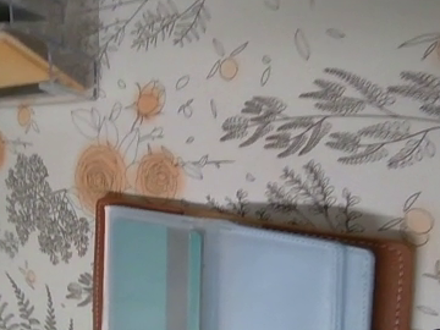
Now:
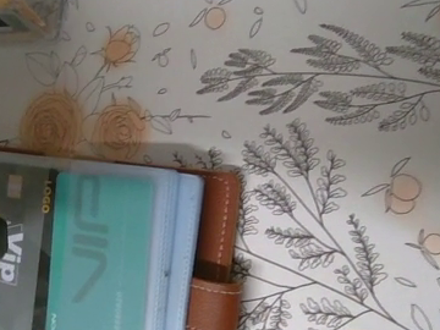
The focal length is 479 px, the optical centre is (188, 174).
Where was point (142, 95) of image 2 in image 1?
[173, 144]
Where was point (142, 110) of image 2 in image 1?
[175, 158]
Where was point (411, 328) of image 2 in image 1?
out of view
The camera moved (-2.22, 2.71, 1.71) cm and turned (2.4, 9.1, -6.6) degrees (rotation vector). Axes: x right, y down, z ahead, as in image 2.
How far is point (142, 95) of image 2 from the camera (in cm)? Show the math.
Match in image 1: (173, 144)
Lens distortion: small
Without the rotation = (173, 144) rotated by (-2.4, -9.1, 6.6) degrees = (99, 158)
Disparity in y = 158 - 95 = 63 px
Pixels from centre = 158 - 174 = -16 px
Depth = (focal length * move down - pixels from centre * move ahead) / disparity = (479 * 2.71 - (-16) * 1.71) / 63 = (1298.09 - (-27.36)) / 63 = 1325.45 / 63 = 21.0 cm
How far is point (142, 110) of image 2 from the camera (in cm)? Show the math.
Match in image 1: (175, 158)
Lens distortion: small
Without the rotation = (175, 158) rotated by (-2.4, -9.1, 6.6) degrees = (99, 172)
Disparity in y = 172 - 110 = 62 px
Pixels from centre = 172 - 174 = -2 px
Depth = (focal length * move down - pixels from centre * move ahead) / disparity = (479 * 2.71 - (-2) * 1.71) / 62 = (1298.09 - (-3.42)) / 62 = 1301.51 / 62 = 21.0 cm
